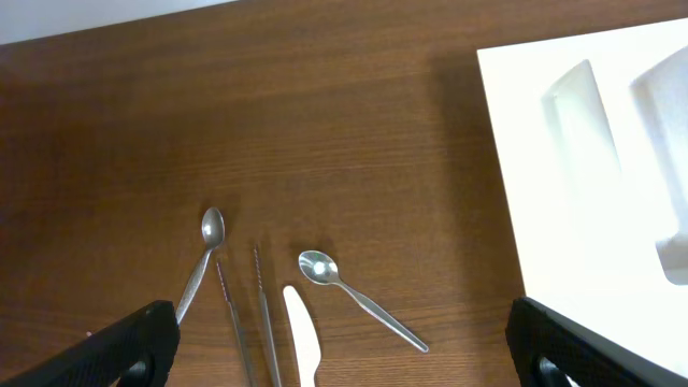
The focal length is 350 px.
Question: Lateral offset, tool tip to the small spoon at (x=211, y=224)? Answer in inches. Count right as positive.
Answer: -5.4

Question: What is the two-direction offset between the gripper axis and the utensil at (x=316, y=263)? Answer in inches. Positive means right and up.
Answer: -1.1, -5.2

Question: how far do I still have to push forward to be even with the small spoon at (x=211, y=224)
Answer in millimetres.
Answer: 233

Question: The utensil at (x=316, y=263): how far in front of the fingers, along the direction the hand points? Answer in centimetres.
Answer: 19.8

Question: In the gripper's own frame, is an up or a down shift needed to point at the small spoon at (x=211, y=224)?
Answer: down

